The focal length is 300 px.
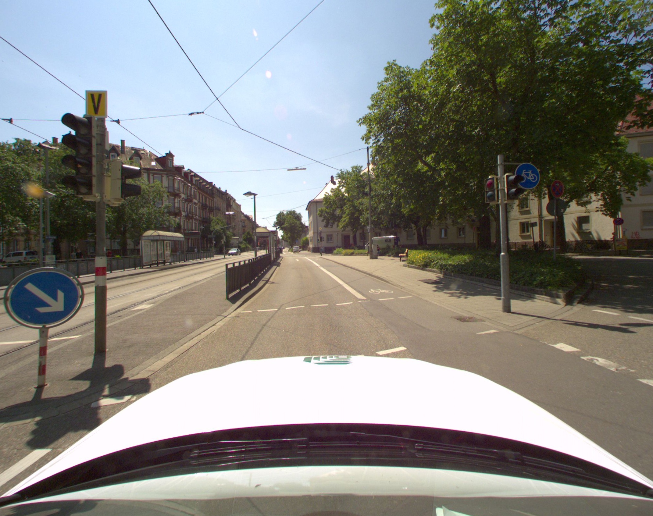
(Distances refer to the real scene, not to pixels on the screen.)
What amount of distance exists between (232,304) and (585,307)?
8412mm

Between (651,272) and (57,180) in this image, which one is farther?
(57,180)

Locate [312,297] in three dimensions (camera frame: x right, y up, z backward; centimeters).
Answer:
(-44, -117, -913)

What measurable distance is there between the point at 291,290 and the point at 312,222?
5110 cm

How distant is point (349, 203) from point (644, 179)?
27852 mm

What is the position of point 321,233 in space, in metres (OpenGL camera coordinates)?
(-1.03, 4.62, -55.00)

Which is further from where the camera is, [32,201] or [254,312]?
[32,201]

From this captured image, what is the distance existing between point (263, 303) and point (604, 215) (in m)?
34.9

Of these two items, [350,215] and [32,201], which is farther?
[350,215]

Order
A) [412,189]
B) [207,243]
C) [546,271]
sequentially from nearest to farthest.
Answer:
[546,271] → [412,189] → [207,243]

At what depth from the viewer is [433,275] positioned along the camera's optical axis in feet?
42.9

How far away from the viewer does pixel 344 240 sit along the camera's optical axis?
5882 centimetres

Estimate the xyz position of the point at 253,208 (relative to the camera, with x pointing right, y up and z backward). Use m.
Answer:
(-3.53, 2.39, -14.11)

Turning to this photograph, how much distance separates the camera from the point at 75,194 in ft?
86.0

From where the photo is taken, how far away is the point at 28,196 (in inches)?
851

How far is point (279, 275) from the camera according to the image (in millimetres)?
15252

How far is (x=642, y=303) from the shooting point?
7041mm

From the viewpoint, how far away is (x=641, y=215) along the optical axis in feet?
86.0

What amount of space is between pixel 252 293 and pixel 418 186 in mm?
7940

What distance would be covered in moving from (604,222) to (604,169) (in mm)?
8456

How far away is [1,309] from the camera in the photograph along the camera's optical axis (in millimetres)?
8130

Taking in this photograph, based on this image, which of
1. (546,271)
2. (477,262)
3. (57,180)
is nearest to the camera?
(546,271)

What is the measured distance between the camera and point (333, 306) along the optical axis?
7.81m
